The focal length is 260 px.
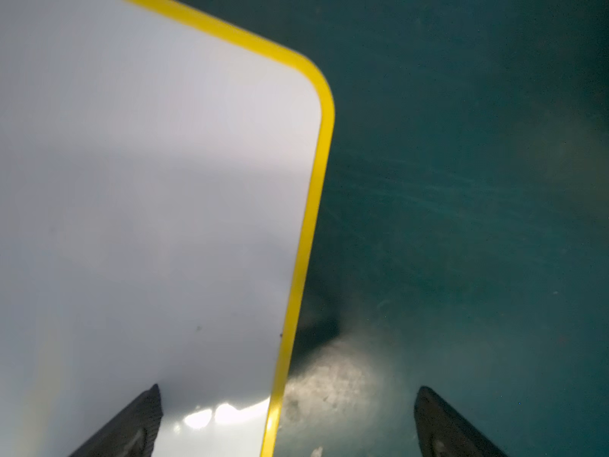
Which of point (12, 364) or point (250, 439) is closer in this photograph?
point (12, 364)

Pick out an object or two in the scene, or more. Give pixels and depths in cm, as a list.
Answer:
- yellow-rimmed whiteboard [123,197]: 8.8 cm

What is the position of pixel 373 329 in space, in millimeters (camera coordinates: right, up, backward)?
(33, -45, -122)

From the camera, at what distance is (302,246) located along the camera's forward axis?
0.11 m

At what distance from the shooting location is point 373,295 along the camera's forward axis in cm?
12.1

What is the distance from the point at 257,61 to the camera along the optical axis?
0.10 m

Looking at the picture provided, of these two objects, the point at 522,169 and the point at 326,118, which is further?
the point at 522,169

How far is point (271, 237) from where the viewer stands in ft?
0.34

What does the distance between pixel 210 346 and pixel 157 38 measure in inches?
4.26

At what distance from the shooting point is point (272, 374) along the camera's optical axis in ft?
0.35

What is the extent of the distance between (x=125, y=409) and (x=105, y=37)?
0.11 m

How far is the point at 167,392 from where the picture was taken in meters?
0.09

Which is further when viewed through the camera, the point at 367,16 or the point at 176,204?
the point at 367,16

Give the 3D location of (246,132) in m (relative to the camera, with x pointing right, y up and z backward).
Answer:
(-0.023, 0.035, -0.100)

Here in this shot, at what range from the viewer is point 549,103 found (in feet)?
0.49

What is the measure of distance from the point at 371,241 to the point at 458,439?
7.1cm

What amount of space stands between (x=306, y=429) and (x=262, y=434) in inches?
0.80

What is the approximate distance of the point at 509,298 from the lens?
0.15m
